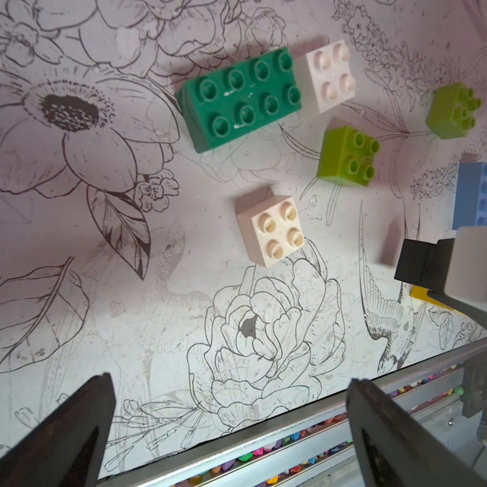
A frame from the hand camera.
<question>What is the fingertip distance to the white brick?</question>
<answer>167 millimetres</answer>
